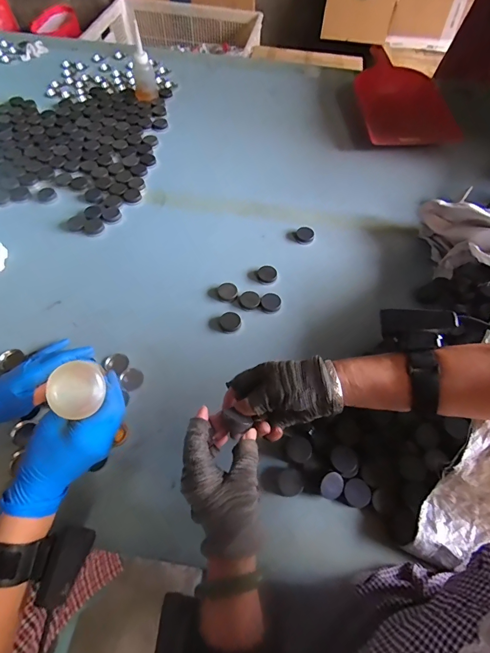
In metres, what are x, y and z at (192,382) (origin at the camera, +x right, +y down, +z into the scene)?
(-0.078, 0.083, 0.534)

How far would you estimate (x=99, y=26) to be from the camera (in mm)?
1929

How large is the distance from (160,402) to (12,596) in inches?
9.85

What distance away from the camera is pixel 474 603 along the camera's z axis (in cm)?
24.7

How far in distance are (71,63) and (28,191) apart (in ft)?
1.73

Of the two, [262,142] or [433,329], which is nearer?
[433,329]

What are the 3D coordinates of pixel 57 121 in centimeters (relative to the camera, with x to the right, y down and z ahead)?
(-43.4, -47.5, 84.3)

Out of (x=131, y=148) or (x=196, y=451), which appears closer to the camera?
(x=196, y=451)

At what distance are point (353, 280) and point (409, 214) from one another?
0.25 meters

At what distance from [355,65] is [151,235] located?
1.62m

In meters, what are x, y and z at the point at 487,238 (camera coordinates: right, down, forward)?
(0.394, -0.142, 0.591)

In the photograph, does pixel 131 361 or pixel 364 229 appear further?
pixel 364 229

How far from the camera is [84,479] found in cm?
45.0

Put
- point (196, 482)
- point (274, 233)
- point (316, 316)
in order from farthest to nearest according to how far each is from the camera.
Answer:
point (274, 233) → point (316, 316) → point (196, 482)

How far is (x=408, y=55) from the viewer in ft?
5.74

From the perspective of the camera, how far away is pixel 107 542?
16.05 inches

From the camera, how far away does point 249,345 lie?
0.56 m

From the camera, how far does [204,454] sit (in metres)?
0.35

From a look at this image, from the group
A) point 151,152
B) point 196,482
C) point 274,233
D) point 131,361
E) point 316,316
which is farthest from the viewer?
point 151,152

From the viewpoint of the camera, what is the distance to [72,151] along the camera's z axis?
0.79 m

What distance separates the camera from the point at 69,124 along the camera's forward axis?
83.8 cm

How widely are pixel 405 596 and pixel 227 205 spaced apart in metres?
0.66

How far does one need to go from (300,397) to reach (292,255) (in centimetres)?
36.1
